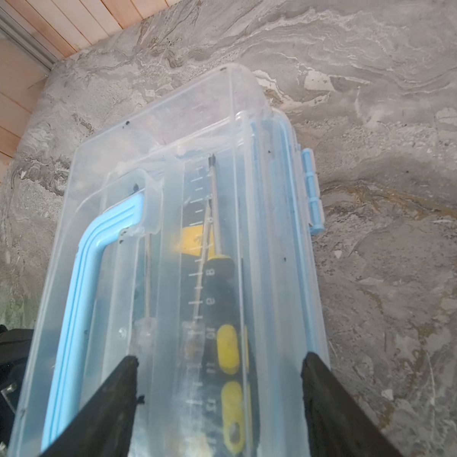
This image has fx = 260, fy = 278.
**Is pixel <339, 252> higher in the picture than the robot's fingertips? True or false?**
true

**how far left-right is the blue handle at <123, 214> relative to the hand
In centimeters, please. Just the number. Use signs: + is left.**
5.0

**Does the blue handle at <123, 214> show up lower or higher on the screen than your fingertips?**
higher

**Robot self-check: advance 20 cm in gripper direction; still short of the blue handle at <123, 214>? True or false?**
false

